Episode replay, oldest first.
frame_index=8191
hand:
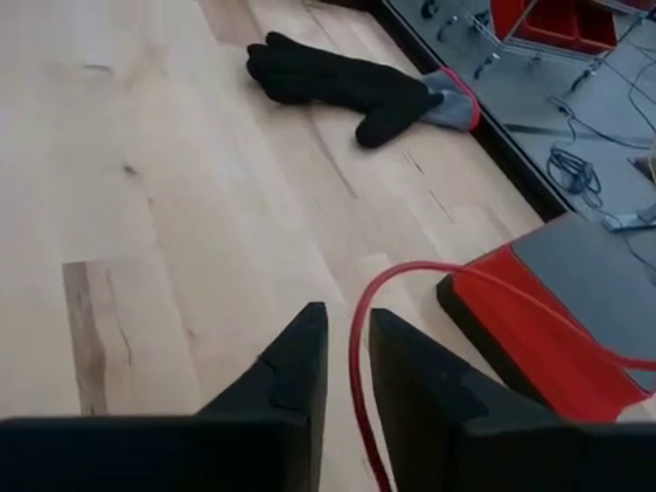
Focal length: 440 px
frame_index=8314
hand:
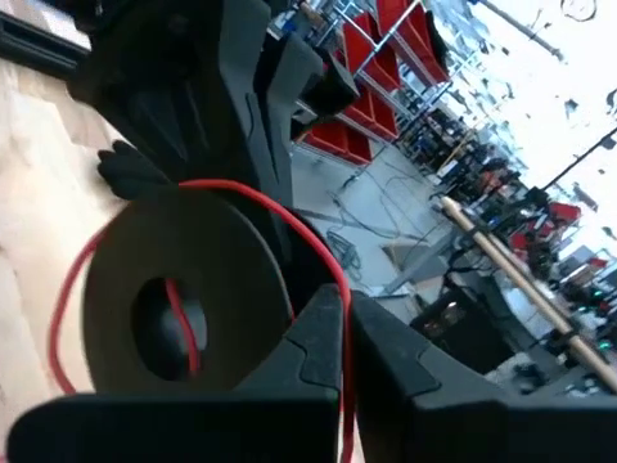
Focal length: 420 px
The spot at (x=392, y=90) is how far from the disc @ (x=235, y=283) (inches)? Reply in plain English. The distance of the disc @ (x=235, y=283) from the spot at (x=392, y=90) is about 138.6 inches.
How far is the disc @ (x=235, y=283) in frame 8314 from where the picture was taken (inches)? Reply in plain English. The distance between the lens and the disc @ (x=235, y=283) in frame 8314 is 4.2 inches.
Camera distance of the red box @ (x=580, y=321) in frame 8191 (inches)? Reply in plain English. The depth at the red box @ (x=580, y=321) in frame 8191 is 8.8 inches.
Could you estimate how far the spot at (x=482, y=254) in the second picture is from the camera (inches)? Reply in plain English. The distance between the lens and the spot at (x=482, y=254) in the second picture is 95.7 inches.
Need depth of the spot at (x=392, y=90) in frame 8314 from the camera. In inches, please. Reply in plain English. The distance between the lens and the spot at (x=392, y=90) in frame 8314 is 132.3 inches.
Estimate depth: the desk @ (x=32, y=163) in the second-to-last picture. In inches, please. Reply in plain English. In camera coordinates, the desk @ (x=32, y=163) in the second-to-last picture has a depth of 8.5 inches.
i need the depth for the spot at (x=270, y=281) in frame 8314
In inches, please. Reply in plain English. The estimated depth of the spot at (x=270, y=281) in frame 8314 from the camera is 4.1 inches.
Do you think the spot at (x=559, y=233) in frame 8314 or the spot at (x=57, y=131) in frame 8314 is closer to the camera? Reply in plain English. Of the spot at (x=559, y=233) in frame 8314 and the spot at (x=57, y=131) in frame 8314, the camera is closer to the spot at (x=57, y=131) in frame 8314.
